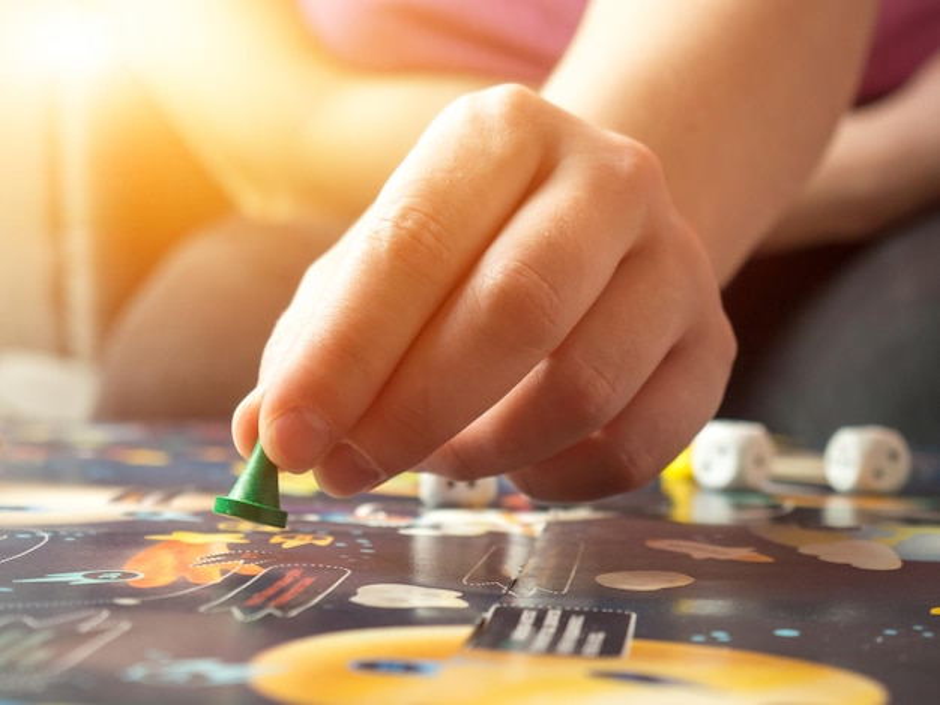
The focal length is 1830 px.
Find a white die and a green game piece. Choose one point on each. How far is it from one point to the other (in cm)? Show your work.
White die: at (867, 459), depth: about 42.5 cm
Green game piece: at (256, 492), depth: about 29.2 cm
Gap across the image: about 12.6 cm
Depth gap = 42.5 - 29.2 = 13.3 cm
Total distance = sqrt(gap across the image^2 + depth gap^2) = sqrt(12.6^2 + 13.3^2) = 18.3 cm
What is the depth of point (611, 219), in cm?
31.1
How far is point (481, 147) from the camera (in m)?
0.31
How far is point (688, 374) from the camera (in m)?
0.34
